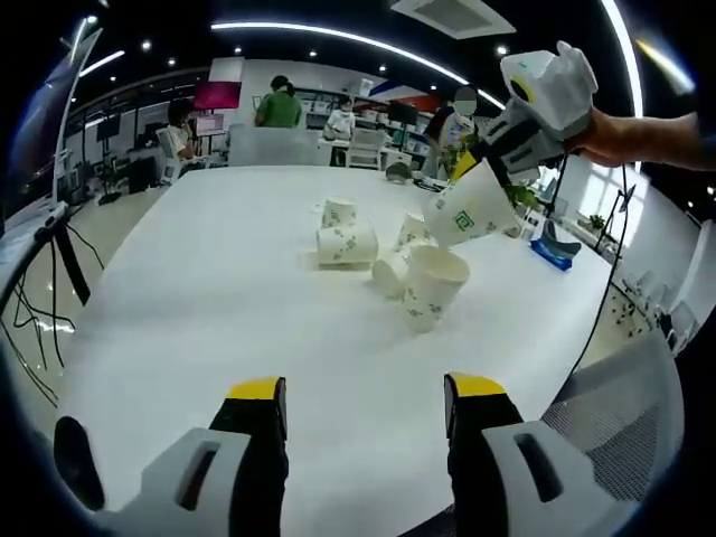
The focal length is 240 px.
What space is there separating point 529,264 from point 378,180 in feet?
2.355

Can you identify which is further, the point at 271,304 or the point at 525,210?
the point at 525,210

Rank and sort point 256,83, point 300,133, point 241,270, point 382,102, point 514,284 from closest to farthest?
point 241,270 → point 514,284 → point 300,133 → point 256,83 → point 382,102

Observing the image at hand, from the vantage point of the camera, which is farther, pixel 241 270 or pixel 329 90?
pixel 329 90

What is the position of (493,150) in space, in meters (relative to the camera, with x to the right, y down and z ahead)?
(0.134, -0.122, 0.195)

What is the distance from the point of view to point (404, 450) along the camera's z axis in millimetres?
157

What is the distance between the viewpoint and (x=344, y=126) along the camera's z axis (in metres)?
3.369

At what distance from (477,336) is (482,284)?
15.2cm

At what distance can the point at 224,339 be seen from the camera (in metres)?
0.216

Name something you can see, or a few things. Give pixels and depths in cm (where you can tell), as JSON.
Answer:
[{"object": "white table", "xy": [201, 291], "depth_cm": 26.4}, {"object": "tilted paper cup", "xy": [470, 208], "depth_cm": 20.2}, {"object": "potted plant", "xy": [517, 188]}, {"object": "grey mesh chair", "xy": [621, 414]}]

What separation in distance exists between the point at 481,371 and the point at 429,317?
0.319 feet

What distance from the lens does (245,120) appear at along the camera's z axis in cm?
353.7

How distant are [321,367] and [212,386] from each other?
11.3 cm

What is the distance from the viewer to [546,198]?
1.632 metres

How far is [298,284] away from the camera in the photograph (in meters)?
0.319

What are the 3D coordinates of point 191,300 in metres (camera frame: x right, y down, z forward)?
(-0.223, 0.041, 0.246)

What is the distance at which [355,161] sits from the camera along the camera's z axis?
9.193 feet

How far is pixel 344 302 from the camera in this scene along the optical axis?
0.308 meters
